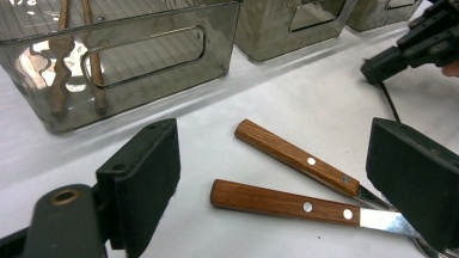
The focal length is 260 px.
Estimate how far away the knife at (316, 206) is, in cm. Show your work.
Real size ≈ 1.3 cm
Opposite edges: (314, 219), (318, 198)
Size in pixels = √((318 − 314)² + (219 − 198)²) = 21 px
Distance = focal length × real size ÷ size in pixels = 260 × 1.3 ÷ 21 = 16.1 cm
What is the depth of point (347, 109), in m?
0.255
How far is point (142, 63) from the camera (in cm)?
23.0
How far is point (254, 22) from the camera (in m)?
0.244
